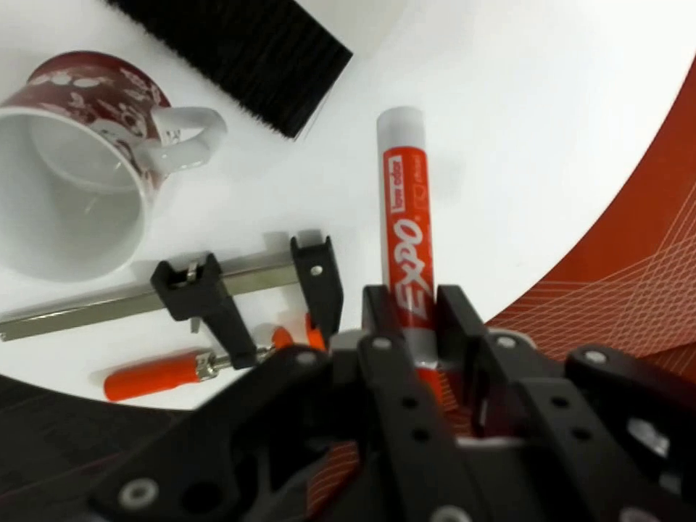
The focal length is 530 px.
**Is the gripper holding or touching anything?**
Yes, it appears to have a red Expo marker between its black fingers.

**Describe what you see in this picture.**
A black gripper reaches over a round white surface that has a red and white mug, a bar clamp with an orange handle, a black brush and a red Expo marker, with a red patterned fabric off to the right.

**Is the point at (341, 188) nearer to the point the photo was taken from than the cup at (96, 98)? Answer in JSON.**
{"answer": false}

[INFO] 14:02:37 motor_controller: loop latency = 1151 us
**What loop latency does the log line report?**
The log line reports a loop latency of 1151 us.

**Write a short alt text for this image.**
Robot gripper at a white table with a mug, a clamp, a brush and a marker.

